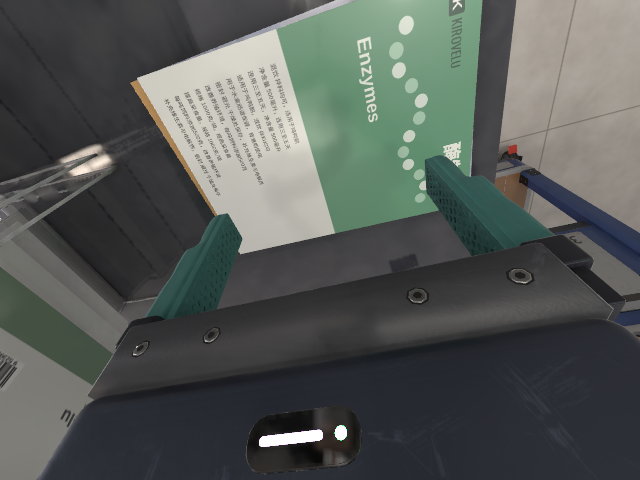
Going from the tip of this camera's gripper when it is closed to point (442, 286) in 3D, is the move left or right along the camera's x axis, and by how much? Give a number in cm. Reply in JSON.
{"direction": "right", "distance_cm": 2.4}

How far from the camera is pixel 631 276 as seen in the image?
58.7 centimetres

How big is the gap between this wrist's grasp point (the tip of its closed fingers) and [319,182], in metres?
0.15

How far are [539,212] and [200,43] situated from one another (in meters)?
1.54

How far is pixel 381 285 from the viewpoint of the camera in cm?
6.3

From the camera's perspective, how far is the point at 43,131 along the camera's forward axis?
31.8 centimetres

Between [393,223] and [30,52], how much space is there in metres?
0.46

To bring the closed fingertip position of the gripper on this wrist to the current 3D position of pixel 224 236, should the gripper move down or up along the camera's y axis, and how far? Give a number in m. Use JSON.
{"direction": "down", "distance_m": 0.019}

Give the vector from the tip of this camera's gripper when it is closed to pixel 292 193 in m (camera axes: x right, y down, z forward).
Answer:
(-0.034, -0.032, 0.151)

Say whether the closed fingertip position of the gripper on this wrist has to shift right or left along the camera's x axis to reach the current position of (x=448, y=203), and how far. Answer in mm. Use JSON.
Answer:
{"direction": "right", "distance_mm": 52}

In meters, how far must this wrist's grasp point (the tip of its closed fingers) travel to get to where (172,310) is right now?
0.09

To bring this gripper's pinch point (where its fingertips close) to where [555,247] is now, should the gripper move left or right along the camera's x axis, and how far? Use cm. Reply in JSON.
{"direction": "right", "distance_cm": 6.0}

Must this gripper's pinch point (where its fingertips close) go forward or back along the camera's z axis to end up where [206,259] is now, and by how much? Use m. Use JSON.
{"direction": "back", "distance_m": 0.028}

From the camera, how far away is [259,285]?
1.571 ft

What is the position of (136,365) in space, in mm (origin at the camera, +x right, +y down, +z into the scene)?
(-45, 31, 66)

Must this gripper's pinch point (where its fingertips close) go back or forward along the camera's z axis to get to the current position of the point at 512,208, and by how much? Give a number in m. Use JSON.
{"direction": "back", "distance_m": 0.062}

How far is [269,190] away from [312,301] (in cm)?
25.1

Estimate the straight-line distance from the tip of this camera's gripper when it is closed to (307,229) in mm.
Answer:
183

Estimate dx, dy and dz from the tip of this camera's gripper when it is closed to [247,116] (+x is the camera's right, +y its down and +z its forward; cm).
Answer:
(-7.2, -9.6, 10.2)

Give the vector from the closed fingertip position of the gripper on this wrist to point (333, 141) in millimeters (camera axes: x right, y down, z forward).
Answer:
(11, -78, 117)
